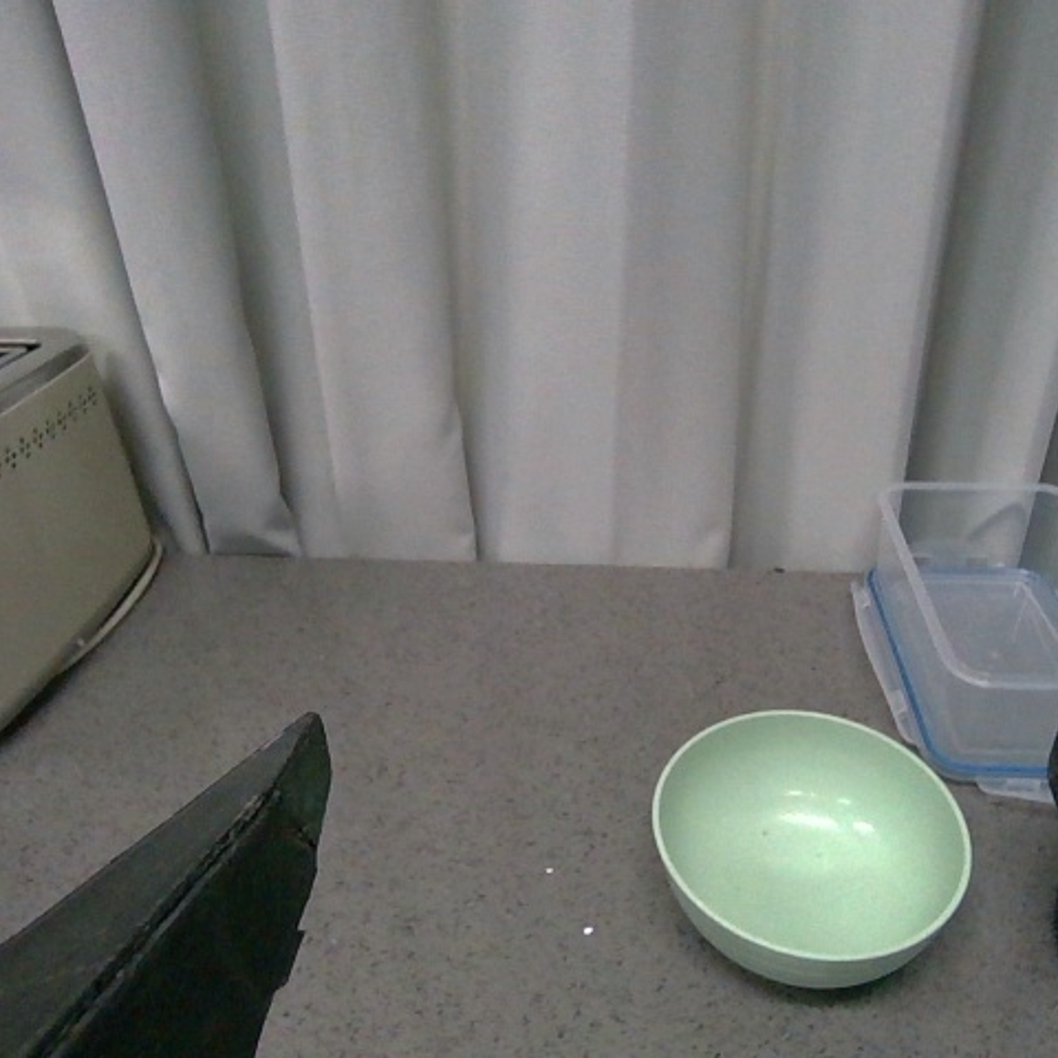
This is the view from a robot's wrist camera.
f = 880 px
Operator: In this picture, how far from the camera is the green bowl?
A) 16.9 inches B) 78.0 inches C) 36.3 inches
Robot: A)
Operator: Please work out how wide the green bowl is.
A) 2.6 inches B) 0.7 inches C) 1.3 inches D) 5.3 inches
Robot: D)
